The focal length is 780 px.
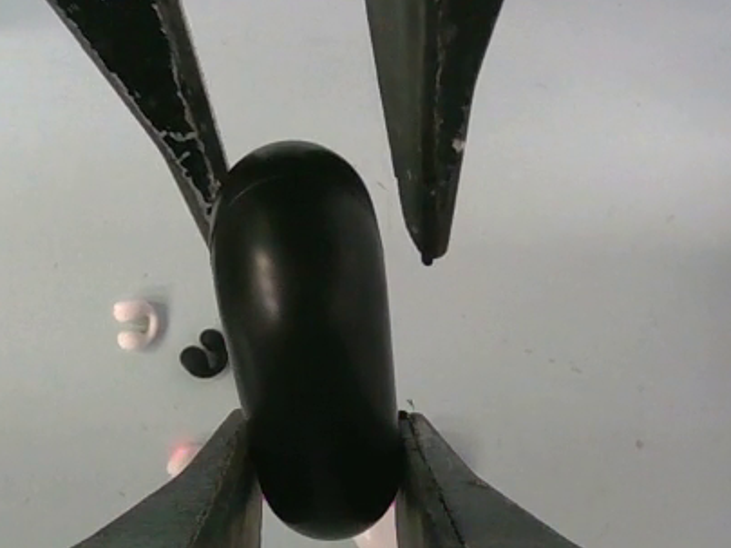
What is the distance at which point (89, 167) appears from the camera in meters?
0.432

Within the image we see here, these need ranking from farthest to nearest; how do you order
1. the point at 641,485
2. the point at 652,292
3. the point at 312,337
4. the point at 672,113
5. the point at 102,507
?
the point at 672,113 > the point at 652,292 > the point at 641,485 > the point at 102,507 > the point at 312,337

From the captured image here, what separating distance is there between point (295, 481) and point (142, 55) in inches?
2.57

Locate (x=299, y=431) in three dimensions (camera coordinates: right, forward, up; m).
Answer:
(-0.010, 0.111, -0.023)

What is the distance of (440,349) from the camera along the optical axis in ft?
1.468

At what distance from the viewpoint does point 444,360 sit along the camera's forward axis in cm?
44.6

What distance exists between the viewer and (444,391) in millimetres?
441

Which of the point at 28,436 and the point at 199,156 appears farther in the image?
the point at 28,436

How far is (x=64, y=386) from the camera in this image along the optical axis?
399mm

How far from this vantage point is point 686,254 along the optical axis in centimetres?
49.7

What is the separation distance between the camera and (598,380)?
46.3 cm

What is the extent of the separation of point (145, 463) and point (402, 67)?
1.062ft

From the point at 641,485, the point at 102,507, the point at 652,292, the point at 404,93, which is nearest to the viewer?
the point at 404,93

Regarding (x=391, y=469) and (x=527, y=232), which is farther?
(x=527, y=232)

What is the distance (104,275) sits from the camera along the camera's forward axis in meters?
0.418

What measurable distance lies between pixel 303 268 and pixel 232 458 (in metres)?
0.031

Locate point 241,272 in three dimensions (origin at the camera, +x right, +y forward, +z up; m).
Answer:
(-0.017, 0.107, 0.000)

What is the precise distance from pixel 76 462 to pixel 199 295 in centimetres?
10.9

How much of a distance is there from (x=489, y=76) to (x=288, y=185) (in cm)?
41.7

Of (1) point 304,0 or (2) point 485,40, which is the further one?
(1) point 304,0

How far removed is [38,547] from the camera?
14.81 inches

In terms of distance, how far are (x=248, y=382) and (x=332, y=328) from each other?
0.050ft

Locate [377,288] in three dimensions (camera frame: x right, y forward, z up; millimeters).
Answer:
(2, 113, -2)
